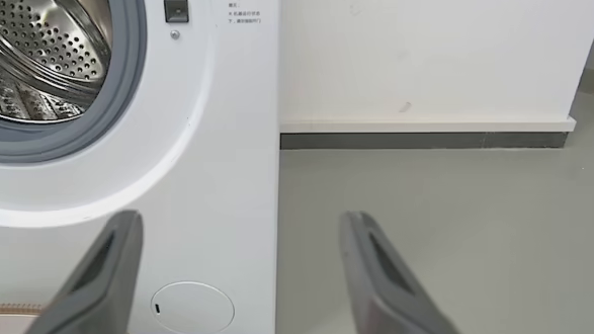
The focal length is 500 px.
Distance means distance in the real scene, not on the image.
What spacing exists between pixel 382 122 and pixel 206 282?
674 mm

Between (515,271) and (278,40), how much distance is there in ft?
2.08

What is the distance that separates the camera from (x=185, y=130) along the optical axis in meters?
0.53

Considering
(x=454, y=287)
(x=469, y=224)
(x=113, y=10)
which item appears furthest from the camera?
(x=469, y=224)

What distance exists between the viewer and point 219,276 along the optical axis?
0.62 m

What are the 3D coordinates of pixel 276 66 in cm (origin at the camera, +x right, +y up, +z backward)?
(-2.1, 9.5, -48.0)

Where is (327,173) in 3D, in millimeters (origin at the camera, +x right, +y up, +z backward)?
(62, -14, -1125)

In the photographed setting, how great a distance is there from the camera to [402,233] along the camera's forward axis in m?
0.96

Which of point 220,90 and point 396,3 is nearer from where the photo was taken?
point 220,90

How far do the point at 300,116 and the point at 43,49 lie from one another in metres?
0.56

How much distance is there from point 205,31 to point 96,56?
472 mm

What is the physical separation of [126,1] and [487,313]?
0.68 meters

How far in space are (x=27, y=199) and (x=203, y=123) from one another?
0.25 m

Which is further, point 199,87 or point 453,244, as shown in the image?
point 453,244

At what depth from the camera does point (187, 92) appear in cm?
50.8

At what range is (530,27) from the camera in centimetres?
110.1

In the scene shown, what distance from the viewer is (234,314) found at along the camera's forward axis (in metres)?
0.67

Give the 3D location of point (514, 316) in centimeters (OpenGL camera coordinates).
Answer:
(33.0, -22.9, -80.0)

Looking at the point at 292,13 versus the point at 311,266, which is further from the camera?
the point at 292,13

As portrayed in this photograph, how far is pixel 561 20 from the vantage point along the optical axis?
109.9cm

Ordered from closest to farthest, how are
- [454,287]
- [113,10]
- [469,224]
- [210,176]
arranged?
[113,10]
[210,176]
[454,287]
[469,224]

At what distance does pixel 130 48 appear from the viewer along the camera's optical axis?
48.4 centimetres

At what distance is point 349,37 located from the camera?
1.08 metres
